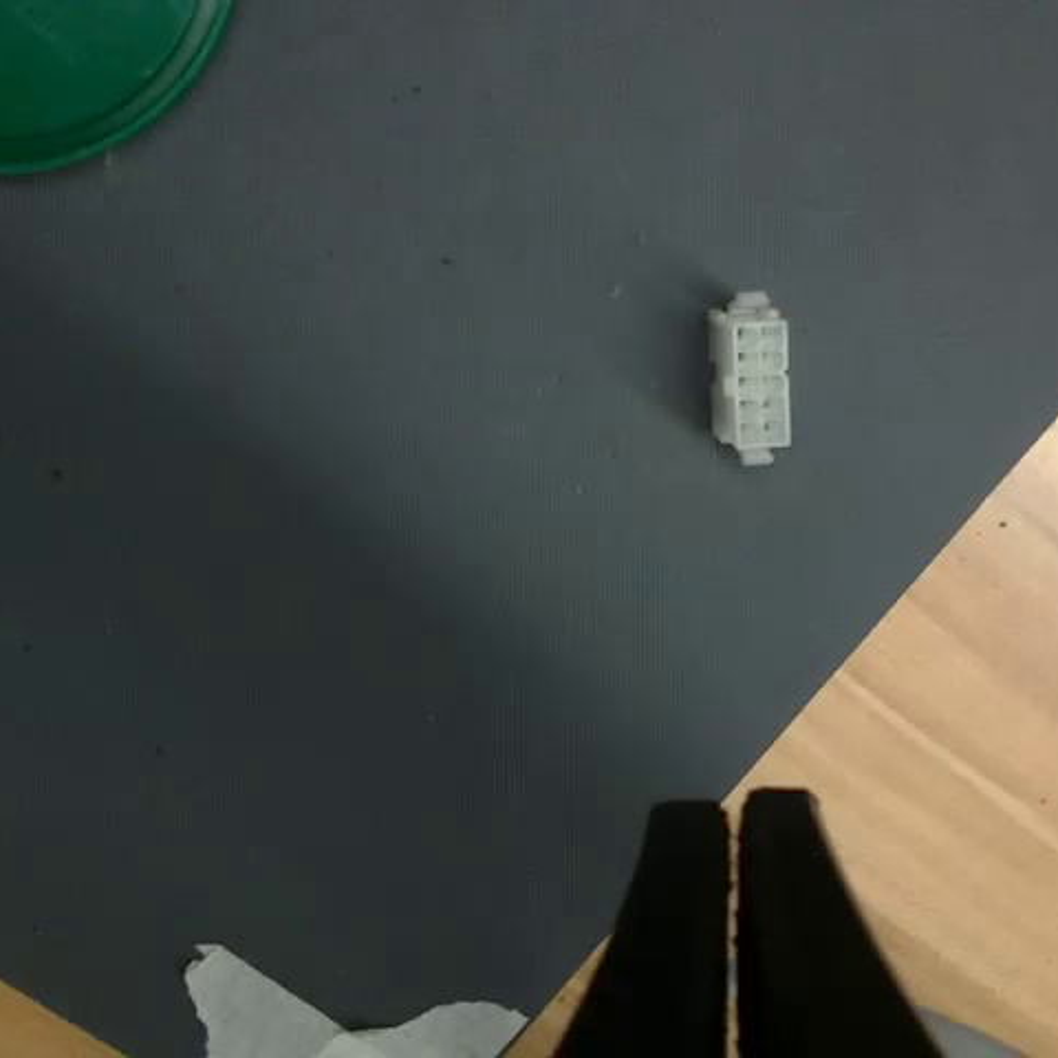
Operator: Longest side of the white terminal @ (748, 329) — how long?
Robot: It's 0.032 m long.
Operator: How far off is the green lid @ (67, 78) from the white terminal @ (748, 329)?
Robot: Estimated: 0.126 m.
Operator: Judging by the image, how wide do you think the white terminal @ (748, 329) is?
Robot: Something like 0.014 m.
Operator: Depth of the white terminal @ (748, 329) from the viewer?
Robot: Depth: 0.242 m.
